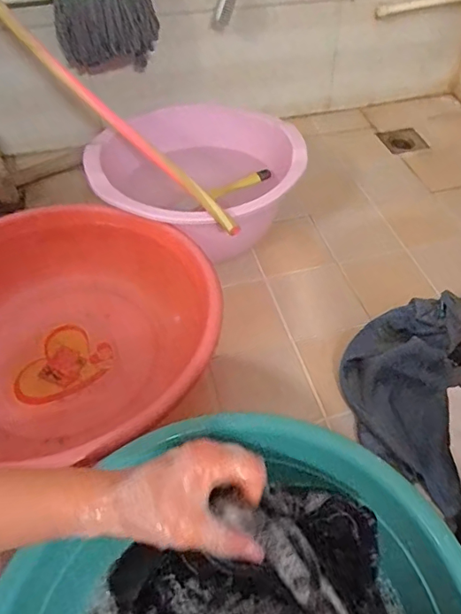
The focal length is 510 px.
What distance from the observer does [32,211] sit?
0.840 meters

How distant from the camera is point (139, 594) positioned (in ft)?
1.820

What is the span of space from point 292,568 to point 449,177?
106.4 cm

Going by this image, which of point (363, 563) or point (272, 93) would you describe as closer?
point (363, 563)

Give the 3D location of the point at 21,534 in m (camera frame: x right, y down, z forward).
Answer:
(-0.136, 0.149, 0.358)

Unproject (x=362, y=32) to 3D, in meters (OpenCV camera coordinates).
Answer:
(0.331, -0.691, 1.201)

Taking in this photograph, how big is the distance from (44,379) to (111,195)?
315mm

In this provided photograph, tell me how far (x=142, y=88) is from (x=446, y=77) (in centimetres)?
84.3

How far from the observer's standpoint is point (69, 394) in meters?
0.738

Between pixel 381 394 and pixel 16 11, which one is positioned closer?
pixel 381 394

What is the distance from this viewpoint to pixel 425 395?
0.747m

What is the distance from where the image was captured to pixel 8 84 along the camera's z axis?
1024 millimetres

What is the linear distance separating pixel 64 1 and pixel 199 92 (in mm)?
372

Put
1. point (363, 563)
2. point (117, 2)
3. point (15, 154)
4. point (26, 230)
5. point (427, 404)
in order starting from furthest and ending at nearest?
point (15, 154) > point (117, 2) > point (26, 230) > point (427, 404) > point (363, 563)

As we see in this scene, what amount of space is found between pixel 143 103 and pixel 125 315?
0.638m

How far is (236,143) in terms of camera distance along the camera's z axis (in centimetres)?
102.9

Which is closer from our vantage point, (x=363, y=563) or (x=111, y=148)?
(x=363, y=563)

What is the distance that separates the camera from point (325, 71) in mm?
1254

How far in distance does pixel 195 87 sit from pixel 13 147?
44.6cm

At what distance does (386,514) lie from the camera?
0.513 metres

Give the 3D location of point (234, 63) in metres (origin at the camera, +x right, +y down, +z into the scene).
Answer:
(0.011, -0.589, 1.180)

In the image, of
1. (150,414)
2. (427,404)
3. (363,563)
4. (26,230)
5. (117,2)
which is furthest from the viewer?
(117,2)

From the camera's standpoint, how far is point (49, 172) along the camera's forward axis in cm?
114.6
